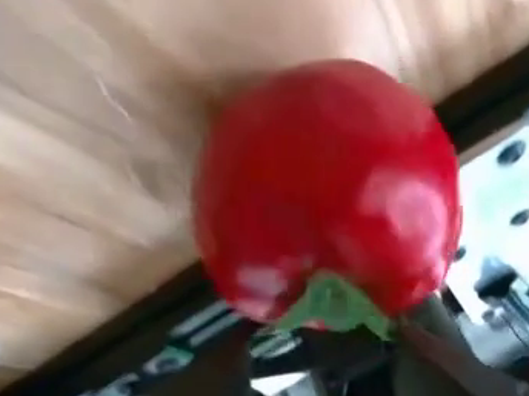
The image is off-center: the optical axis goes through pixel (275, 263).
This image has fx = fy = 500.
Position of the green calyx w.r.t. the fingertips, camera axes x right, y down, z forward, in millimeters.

-1, -10, -15

